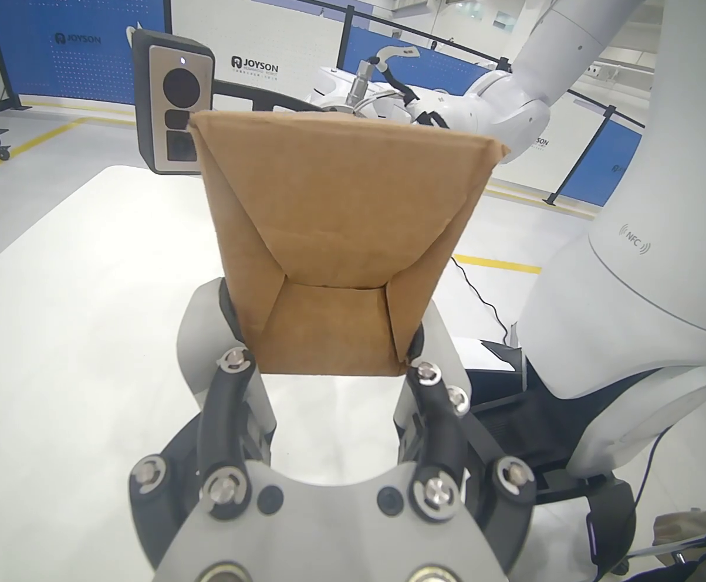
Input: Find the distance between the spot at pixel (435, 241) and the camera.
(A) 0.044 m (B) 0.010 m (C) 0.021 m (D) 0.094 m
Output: D
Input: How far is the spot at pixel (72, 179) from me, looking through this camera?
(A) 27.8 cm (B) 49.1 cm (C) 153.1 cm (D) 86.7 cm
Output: C
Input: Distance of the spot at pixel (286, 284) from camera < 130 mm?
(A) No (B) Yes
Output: B
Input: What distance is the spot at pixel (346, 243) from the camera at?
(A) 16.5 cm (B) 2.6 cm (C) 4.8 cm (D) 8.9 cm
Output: D
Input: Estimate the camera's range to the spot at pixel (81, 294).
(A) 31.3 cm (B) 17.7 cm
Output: A
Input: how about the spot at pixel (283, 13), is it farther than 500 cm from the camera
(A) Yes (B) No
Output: B
